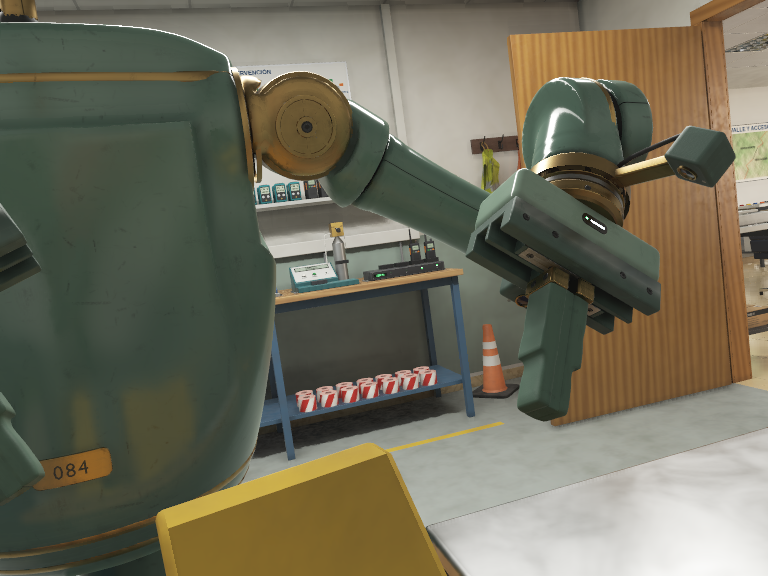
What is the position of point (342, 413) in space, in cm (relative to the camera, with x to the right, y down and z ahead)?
(-27.1, 82.0, 376.0)

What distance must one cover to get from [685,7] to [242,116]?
11.897ft

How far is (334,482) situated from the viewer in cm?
26.6

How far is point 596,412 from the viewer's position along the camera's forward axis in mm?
3103

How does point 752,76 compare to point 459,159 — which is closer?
point 459,159

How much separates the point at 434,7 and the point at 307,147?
3727 millimetres

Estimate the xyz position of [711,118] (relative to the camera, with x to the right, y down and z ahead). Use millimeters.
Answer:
(1840, -953, 3235)

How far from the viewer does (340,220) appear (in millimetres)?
3711

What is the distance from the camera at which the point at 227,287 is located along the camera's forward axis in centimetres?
53.9

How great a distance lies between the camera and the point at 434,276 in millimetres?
3250

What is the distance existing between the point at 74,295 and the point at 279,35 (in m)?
3.472

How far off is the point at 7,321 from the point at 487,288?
3.713 m

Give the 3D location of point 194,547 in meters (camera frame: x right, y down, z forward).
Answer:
(-0.077, 0.106, 0.235)

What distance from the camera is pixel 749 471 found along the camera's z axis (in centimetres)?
37.4

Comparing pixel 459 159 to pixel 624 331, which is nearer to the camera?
pixel 624 331

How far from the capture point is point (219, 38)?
3.453 metres

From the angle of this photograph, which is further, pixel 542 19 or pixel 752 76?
pixel 752 76

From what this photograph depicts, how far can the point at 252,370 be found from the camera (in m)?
0.551

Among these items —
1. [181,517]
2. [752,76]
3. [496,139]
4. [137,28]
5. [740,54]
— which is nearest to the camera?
[181,517]

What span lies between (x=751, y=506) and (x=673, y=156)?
20.6 centimetres

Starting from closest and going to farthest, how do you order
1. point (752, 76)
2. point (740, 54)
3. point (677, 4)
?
point (677, 4)
point (740, 54)
point (752, 76)

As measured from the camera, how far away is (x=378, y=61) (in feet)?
12.272

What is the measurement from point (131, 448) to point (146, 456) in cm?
1.4
